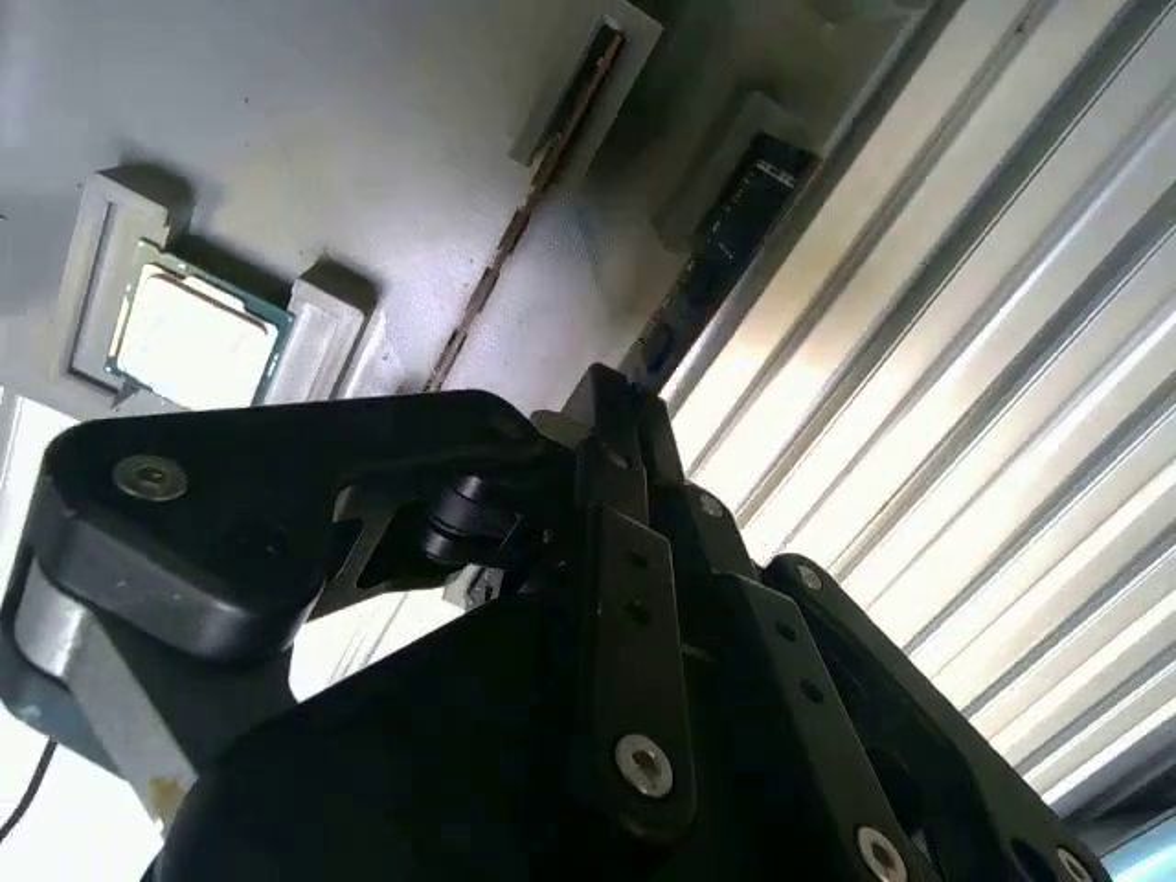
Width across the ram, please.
0.011 m.
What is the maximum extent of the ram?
0.055 m.
